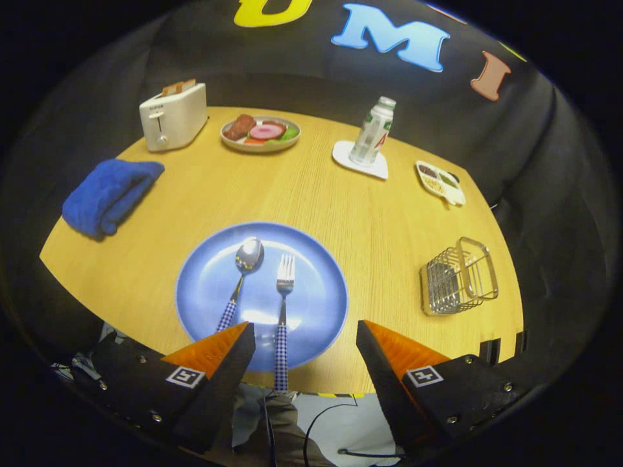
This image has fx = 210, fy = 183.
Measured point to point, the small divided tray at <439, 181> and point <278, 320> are 0.57 m apart.
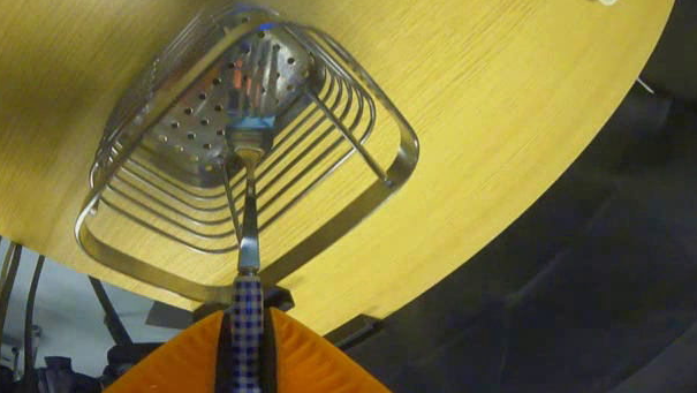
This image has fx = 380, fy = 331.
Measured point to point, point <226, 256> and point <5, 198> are 0.17 m apart.
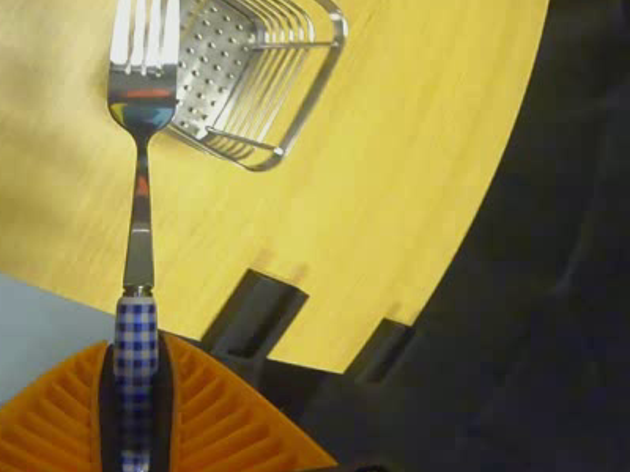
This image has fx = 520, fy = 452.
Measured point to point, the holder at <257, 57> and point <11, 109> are 0.17 m apart.
